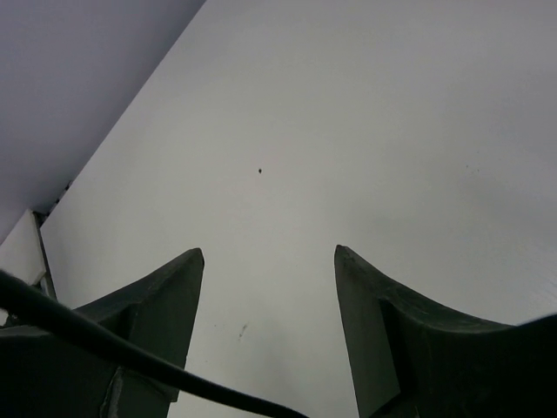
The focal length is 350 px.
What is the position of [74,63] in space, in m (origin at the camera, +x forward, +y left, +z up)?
(0.536, 0.324, 0.234)

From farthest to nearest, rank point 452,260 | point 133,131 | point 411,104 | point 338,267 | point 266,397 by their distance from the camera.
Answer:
point 133,131
point 411,104
point 266,397
point 452,260
point 338,267

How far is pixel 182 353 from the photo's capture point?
0.117m

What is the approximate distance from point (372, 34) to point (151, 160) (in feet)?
0.973

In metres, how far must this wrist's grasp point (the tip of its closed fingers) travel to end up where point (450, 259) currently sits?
0.121

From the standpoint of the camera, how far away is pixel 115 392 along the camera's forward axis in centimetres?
7.1

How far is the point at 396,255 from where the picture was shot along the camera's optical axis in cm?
22.4

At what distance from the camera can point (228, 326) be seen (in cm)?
27.8

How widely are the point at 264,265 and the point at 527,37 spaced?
247 mm

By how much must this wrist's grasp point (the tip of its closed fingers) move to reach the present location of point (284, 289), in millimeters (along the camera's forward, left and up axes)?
(112, -8, -40)

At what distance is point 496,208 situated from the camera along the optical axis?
20.1 cm

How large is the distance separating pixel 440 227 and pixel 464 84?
0.109m

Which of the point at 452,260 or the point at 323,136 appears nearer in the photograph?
the point at 452,260

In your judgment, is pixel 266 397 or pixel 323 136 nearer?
pixel 266 397

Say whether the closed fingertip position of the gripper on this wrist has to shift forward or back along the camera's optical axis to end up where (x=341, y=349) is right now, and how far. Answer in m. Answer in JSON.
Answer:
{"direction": "forward", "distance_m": 0.072}

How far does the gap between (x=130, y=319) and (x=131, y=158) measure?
0.440m

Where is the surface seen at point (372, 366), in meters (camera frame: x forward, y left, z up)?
(0.091, -0.024, -0.041)

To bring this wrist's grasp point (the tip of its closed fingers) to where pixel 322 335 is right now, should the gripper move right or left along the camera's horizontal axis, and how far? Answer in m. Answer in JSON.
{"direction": "right", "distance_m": 0.034}

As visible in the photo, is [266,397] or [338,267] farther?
[266,397]

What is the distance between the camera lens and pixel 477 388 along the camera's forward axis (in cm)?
4.8

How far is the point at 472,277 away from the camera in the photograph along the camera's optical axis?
0.640 ft

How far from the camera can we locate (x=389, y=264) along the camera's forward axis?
0.224 meters

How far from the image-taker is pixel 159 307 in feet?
0.316

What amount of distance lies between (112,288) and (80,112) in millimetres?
352

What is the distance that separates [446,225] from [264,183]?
15.9 centimetres

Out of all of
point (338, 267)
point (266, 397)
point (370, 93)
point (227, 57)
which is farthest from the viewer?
point (227, 57)

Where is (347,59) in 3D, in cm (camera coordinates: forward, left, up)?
(31.5, -6.2, 14.0)
